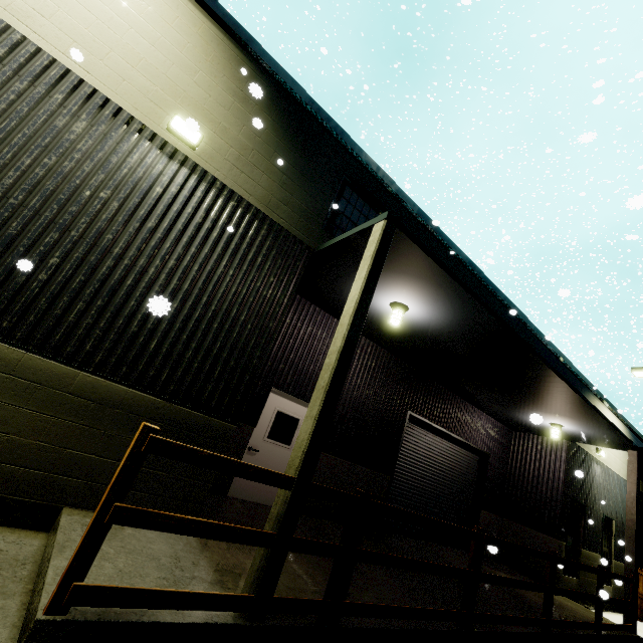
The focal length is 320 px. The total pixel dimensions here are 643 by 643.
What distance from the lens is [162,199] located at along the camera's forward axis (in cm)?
481

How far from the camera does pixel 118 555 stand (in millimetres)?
3328

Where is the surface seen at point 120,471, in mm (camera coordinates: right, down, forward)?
(-1626, 1213, 2596)

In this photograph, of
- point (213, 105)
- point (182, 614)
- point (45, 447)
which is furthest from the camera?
point (213, 105)

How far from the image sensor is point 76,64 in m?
4.35

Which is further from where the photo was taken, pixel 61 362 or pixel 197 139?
pixel 197 139

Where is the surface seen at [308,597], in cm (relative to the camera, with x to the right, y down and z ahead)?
(-16, 341, 397)

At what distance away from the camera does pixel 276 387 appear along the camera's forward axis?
7703 mm

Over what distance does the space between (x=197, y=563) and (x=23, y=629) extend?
1.68 metres

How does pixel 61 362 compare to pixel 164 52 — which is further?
pixel 164 52

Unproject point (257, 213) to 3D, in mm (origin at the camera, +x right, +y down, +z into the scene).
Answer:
(-1126, -1905, 5672)

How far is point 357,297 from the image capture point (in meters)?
4.22

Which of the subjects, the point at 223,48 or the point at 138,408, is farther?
the point at 223,48

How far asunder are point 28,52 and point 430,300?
6.92 m

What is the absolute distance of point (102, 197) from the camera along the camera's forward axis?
14.4ft

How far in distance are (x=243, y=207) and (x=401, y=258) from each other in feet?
9.29

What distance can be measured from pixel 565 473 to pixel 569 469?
0.37 metres

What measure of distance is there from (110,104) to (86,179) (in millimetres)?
1183

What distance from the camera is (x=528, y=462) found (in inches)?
500

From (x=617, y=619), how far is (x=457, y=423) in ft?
31.6

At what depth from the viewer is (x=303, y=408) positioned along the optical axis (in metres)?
8.23

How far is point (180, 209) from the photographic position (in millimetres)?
4941

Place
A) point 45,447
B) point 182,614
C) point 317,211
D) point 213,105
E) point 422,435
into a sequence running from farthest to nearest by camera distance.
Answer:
point 422,435
point 317,211
point 213,105
point 45,447
point 182,614
